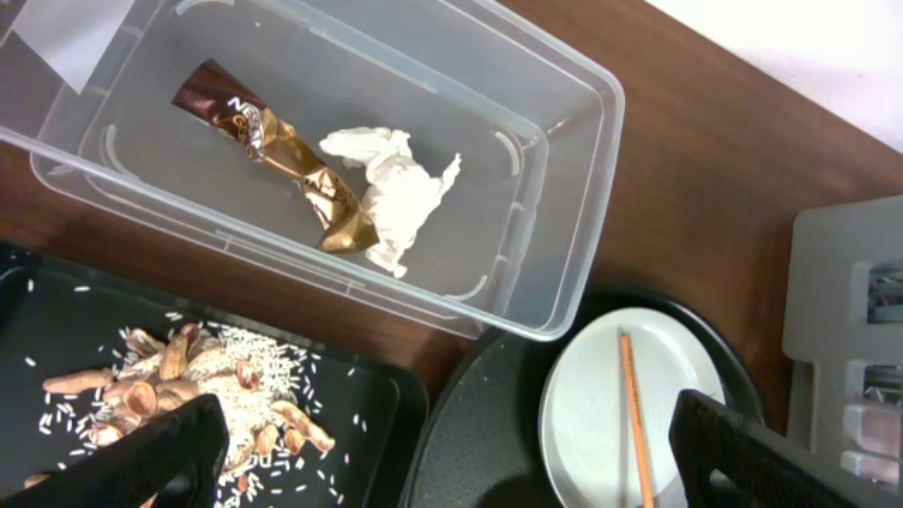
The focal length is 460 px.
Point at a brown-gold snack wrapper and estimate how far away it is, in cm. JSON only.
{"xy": [215, 98], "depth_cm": 27.5}
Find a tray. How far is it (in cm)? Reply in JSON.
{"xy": [61, 322], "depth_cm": 26.6}
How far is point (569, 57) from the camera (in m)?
0.30
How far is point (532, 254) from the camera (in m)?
0.35
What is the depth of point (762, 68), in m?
0.52
